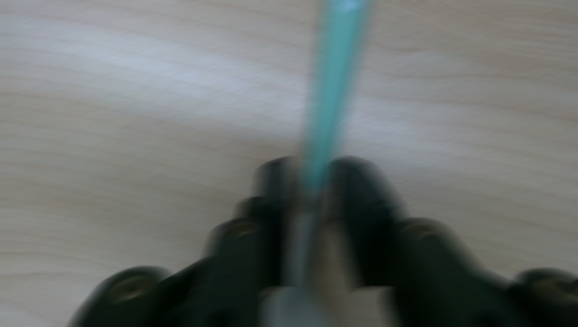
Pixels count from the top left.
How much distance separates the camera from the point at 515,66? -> 116 millimeters
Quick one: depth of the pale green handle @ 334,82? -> 108 millimeters
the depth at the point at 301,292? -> 103 millimeters
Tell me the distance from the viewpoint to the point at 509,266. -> 120 millimeters
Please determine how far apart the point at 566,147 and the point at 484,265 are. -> 57 millimeters
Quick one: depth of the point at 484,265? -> 120 millimeters
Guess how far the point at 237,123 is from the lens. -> 114 millimeters
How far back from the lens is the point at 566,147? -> 118 millimeters
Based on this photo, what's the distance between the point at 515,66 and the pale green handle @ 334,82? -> 74 millimeters
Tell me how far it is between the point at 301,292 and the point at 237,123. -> 66 millimeters
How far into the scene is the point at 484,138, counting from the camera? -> 117 millimeters
